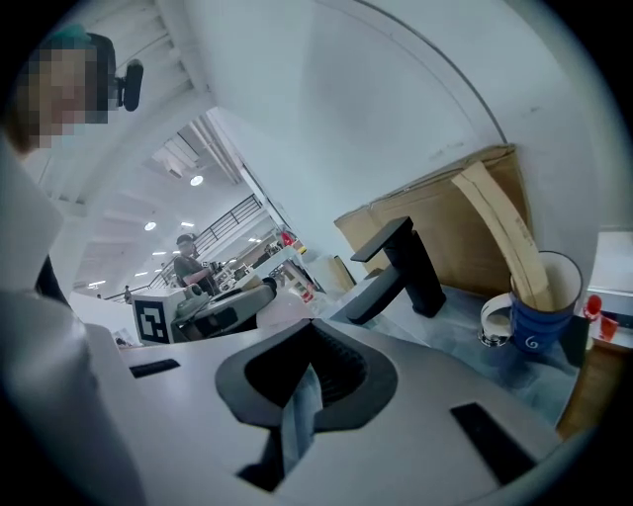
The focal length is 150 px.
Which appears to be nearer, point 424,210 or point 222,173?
point 424,210

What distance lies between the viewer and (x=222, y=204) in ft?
18.725

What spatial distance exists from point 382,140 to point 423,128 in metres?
0.090

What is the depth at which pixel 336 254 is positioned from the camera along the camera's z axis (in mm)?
1077

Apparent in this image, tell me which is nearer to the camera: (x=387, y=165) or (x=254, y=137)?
(x=387, y=165)

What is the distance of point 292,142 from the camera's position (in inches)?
21.17

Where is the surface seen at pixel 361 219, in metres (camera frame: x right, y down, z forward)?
(0.141, -0.090, 0.442)

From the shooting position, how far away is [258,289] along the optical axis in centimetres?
17.3

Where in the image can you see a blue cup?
(539, 327)

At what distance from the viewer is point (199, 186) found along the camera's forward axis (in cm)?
468.5

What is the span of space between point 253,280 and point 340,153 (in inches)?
14.76

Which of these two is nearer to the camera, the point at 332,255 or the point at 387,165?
the point at 387,165

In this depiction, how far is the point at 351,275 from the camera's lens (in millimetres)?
1078

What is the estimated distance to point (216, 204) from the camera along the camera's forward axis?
553.9 centimetres

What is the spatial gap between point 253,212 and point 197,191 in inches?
98.18

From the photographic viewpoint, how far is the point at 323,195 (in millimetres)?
630

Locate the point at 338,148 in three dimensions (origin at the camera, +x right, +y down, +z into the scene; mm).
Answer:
(62, -268, 352)

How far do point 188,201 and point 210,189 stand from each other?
0.993 meters
